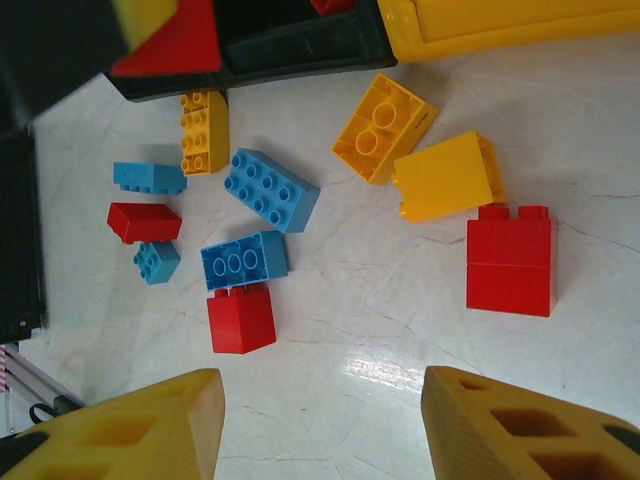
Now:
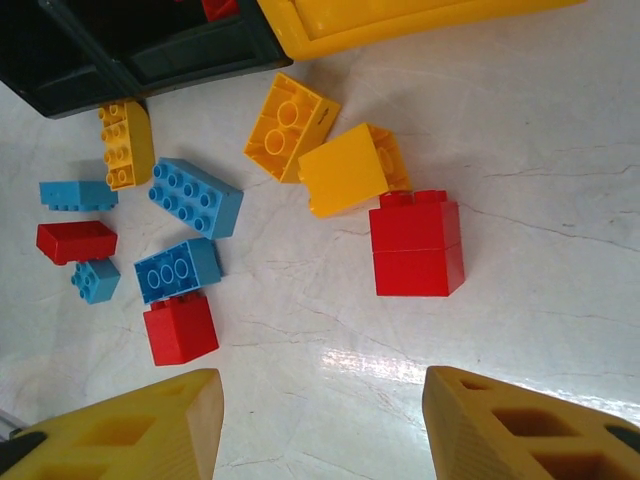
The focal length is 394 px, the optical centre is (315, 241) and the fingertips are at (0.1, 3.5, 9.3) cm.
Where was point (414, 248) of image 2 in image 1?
[514, 263]
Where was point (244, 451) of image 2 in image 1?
[291, 447]
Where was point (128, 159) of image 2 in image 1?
[205, 147]
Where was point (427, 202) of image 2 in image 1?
[533, 218]
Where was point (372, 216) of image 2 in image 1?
[470, 227]
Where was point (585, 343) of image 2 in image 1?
out of view
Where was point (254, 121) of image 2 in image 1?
[346, 119]
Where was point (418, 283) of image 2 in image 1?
[515, 300]
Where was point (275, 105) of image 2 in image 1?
[371, 105]
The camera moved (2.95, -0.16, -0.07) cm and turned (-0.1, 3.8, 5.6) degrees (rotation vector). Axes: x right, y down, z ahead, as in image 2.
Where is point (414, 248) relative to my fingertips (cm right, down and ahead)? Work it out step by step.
In image 1: (514, 263)
Lens distortion: small
Without the rotation = (514, 263) rotated by (0.1, -3.8, -5.6) degrees = (483, 244)
Shift in x = 483 - 414 = 69 px
Pixels from centre = 483 - 315 = 168 px
Depth = (focal length · move right - pixels from centre · move ahead) / shift = (394 · 2.95 - 168 · (-0.07)) / 69 = (1162.3 - (-11.76)) / 69 = 1174.06 / 69 = 17.0 cm
Right of the camera = (x - centre x) · depth / focal length = (414 - 315) · 17.0 / 394 = 4.3 cm
Down from the camera = (y - centre y) · depth / focal length = (248 - 241) · 17.0 / 394 = 0.3 cm
Offset = (right, down, depth) - fingertips = (4.3, 0.3, 17.0) - (0.1, 3.5, 9.3) = (4.2, -3.2, 7.7) cm
Is that point where the fingertips would close? no
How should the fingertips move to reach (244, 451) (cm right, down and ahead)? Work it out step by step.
In image 1: (291, 447)
Lens distortion: small
Without the rotation = (291, 447) rotated by (0.1, -3.8, -5.6) degrees = (285, 450)
Shift in x = 285 - 244 = 41 px
Pixels from centre = 285 - 315 = -30 px
Depth = (focal length · move right - pixels from centre · move ahead) / shift = (394 · 2.95 - (-30) · (-0.07)) / 41 = (1162.3 - 2.1) / 41 = 1160.2 / 41 = 28.3 cm
Right of the camera = (x - centre x) · depth / focal length = (244 - 315) · 28.3 / 394 = -5.1 cm
Down from the camera = (y - centre y) · depth / focal length = (451 - 241) · 28.3 / 394 = 15.1 cm
Offset = (right, down, depth) - fingertips = (-5.1, 15.1, 28.3) - (0.1, 3.5, 9.3) = (-5.2, 11.6, 19.0) cm
Is that point where the fingertips would close? no
